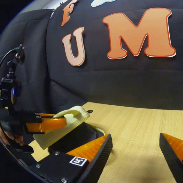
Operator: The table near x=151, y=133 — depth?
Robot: Around 0.41 m.
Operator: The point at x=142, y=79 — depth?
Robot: Around 0.51 m.
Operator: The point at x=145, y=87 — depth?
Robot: Around 0.52 m.
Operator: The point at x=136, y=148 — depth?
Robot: Around 0.37 m.
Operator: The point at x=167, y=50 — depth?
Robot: Around 0.34 m.
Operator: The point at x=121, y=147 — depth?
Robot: Around 0.41 m.
